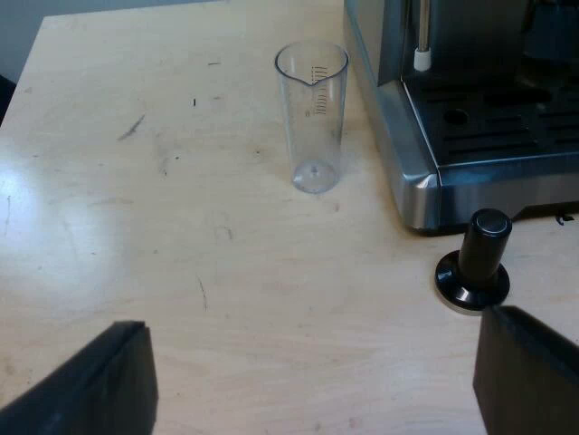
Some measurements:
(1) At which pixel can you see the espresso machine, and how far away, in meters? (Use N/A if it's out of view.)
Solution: [470, 118], 0.42 m
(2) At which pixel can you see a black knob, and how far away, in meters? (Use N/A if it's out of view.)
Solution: [474, 263], 0.35 m
